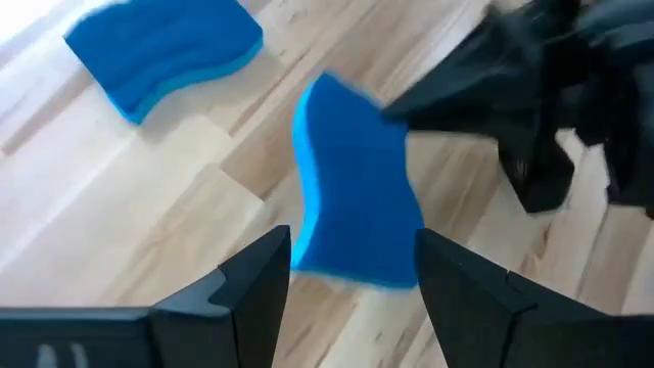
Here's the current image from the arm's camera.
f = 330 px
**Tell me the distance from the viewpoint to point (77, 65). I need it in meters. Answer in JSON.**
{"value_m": 0.212}

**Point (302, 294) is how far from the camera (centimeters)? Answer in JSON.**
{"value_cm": 21.0}

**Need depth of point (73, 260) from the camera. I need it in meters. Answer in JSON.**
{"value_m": 0.189}

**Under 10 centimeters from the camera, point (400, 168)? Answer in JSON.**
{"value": false}

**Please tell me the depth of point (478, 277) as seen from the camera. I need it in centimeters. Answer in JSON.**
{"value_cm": 7.2}

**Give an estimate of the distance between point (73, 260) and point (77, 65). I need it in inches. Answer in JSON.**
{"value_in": 4.9}

